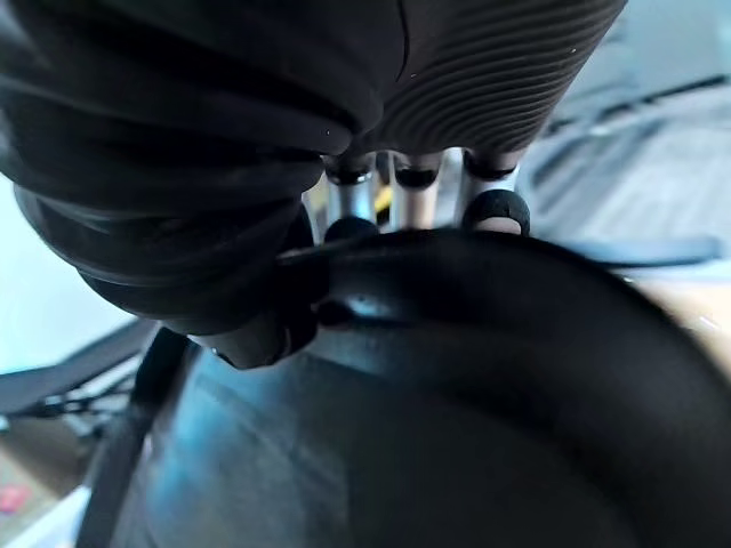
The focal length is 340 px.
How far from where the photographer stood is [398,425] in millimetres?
101

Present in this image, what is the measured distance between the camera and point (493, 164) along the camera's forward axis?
0.110m

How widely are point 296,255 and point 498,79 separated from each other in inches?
2.67

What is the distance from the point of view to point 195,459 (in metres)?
0.142

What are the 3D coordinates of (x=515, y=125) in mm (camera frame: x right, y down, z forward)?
(40, -41, 86)

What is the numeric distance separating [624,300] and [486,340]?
0.033 m

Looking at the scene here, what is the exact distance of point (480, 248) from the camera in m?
0.096

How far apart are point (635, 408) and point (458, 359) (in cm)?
3.9

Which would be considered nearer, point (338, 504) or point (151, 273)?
point (151, 273)

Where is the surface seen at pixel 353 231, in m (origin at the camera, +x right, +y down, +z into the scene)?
(-0.001, -0.022, 0.131)

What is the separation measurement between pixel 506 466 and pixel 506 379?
2.1cm

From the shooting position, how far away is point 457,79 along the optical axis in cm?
6.8

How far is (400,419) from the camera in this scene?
0.101 metres

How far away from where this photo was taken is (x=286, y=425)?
4.79 inches

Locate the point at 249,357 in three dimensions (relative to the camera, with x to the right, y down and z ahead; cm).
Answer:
(-3.0, 2.0, 9.8)

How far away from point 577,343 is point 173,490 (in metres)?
0.159

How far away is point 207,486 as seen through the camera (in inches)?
5.28

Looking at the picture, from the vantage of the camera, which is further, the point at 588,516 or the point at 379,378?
the point at 379,378

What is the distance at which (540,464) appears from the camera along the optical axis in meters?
0.081

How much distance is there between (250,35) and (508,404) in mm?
91

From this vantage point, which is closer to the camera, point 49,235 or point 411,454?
point 49,235
